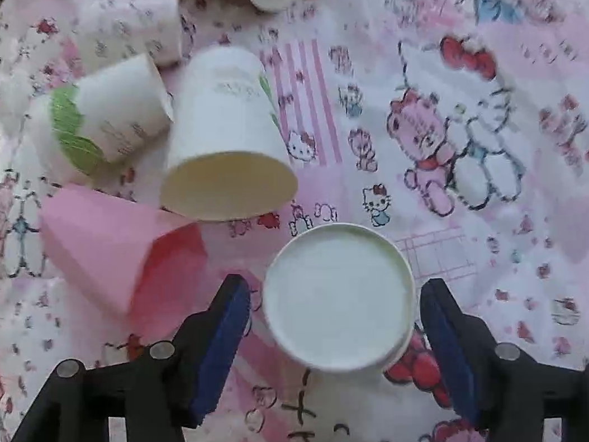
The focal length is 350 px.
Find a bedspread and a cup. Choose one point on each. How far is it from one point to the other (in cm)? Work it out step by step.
Bedspread: pixel (555, 184), depth ≈ 19.9 cm
Cup: pixel (338, 297), depth ≈ 11.4 cm
Offset in the image plane ≈ 15.5 cm
Depth offset = 19.9 − 11.4 = 8.5 cm
Distance = √(offset in the image plane² + depth offset²) = √(15.5² + 8.5²) = 17.7 cm
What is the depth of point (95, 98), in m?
0.157
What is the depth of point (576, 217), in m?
0.191
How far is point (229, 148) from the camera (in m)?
0.135
